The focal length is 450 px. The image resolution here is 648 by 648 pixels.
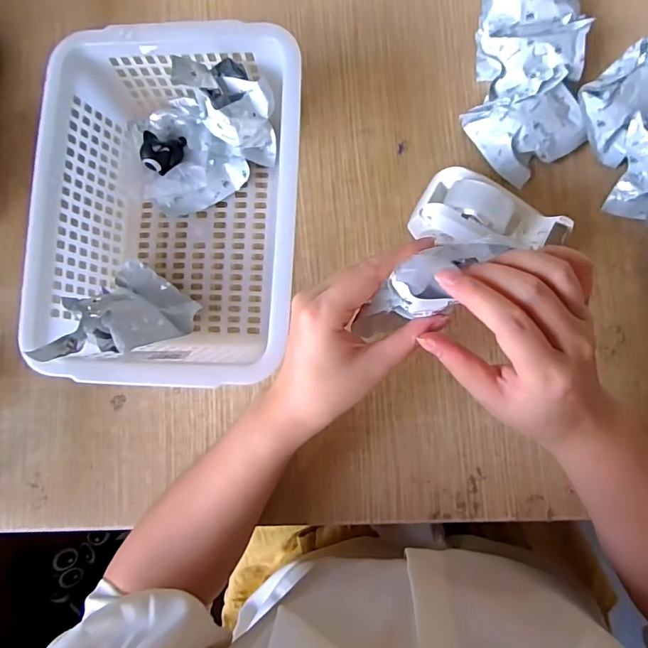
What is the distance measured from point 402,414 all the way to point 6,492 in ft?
1.211

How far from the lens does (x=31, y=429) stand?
1.368ft

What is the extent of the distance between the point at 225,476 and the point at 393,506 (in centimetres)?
14.5

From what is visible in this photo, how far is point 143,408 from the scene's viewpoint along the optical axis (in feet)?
1.320

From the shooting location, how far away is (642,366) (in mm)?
360

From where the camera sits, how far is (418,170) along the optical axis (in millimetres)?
396

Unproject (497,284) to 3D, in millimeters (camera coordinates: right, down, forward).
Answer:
(91, -21, 235)

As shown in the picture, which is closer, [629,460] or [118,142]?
[629,460]

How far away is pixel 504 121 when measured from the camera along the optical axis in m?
0.365

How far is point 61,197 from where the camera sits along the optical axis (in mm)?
351

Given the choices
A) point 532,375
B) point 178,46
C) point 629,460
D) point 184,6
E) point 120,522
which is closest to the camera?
point 532,375

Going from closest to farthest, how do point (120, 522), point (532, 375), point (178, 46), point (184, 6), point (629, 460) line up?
point (532, 375), point (629, 460), point (178, 46), point (120, 522), point (184, 6)

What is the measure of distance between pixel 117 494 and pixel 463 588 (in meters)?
0.292

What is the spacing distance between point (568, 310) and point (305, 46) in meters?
0.345

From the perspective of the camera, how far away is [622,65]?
1.169ft

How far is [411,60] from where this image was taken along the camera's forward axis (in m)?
0.410

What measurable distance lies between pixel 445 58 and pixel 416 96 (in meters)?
0.043

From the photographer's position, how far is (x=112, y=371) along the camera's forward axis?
31.9 centimetres

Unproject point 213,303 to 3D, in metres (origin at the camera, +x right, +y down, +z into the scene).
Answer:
(-0.098, -0.019, 0.400)

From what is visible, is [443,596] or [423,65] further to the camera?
[423,65]

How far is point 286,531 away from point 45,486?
23.6cm

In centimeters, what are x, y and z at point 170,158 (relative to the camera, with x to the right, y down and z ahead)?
(-13.6, -14.7, 40.2)
